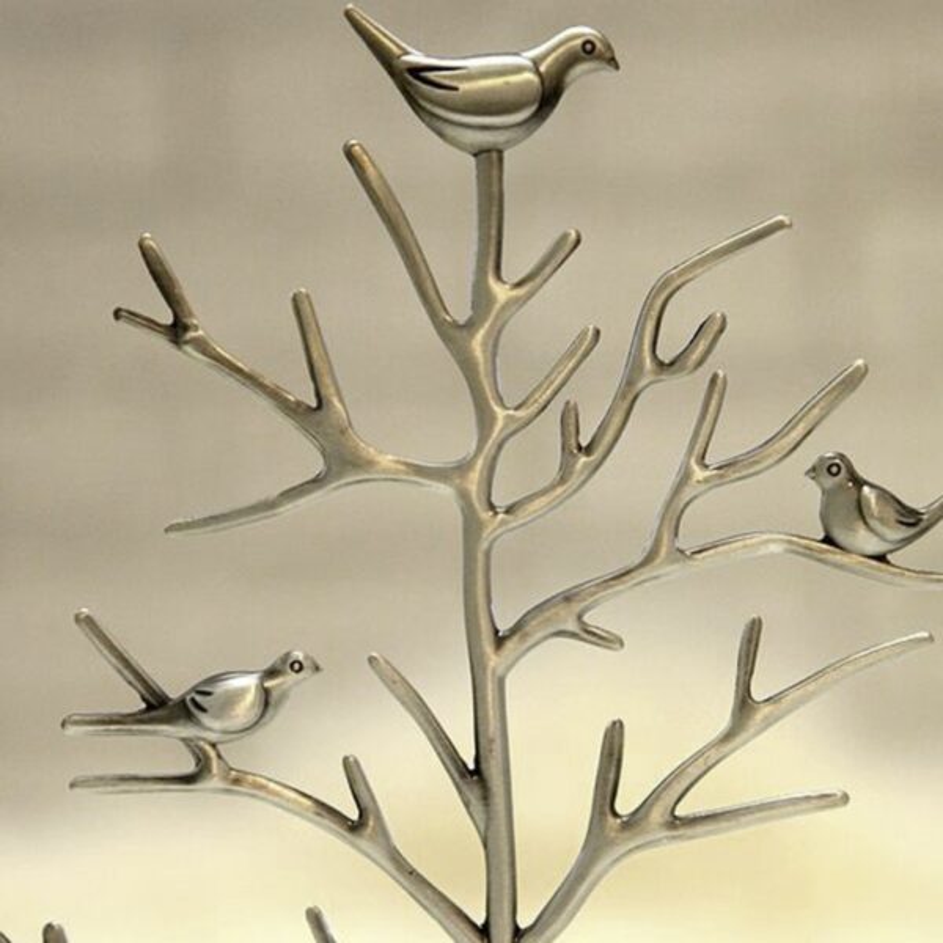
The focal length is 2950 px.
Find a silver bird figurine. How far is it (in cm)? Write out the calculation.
Position in the image: (211, 706)
Endpoints: (66, 731), (318, 668)
Size in the image = sqrt((318 - 66)**2 + (731 - 668)**2) = 260 px
Physical size ~ 4.7 cm
Distance from the camera = focal length * physical size / size in the image = 2950 * 4.7 / 260 = 53.3 cm
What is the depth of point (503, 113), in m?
0.51
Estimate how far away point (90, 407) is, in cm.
68.3
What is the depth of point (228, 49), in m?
0.67
